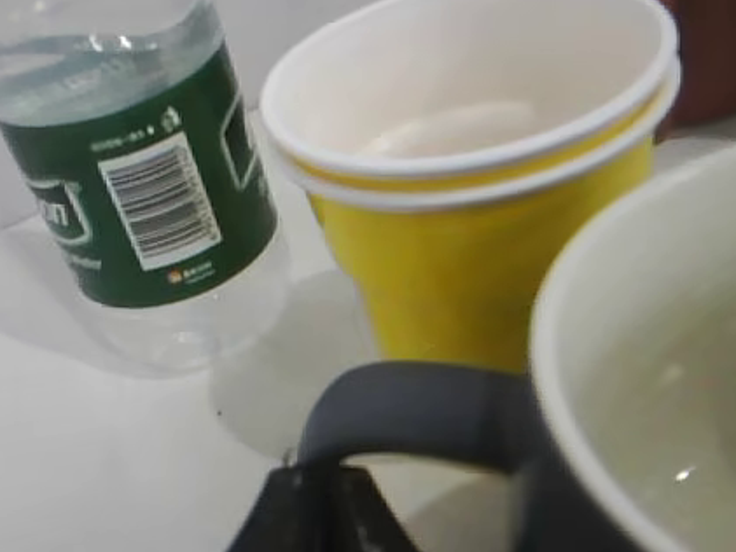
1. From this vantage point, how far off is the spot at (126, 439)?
20.9 centimetres
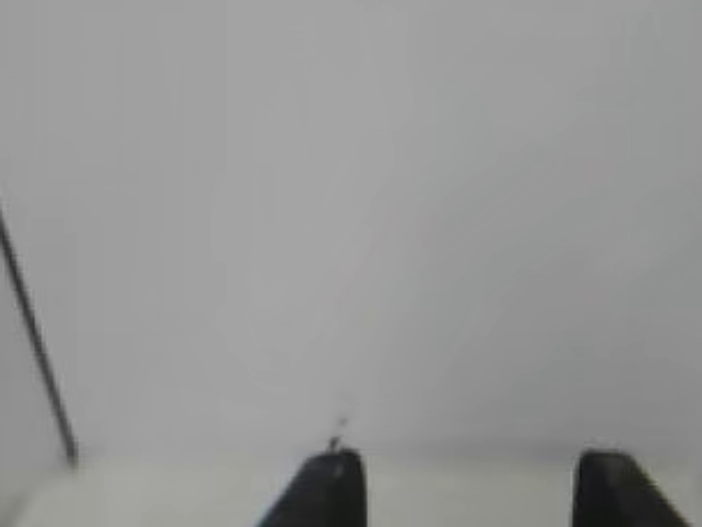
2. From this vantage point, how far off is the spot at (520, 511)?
46.8 centimetres
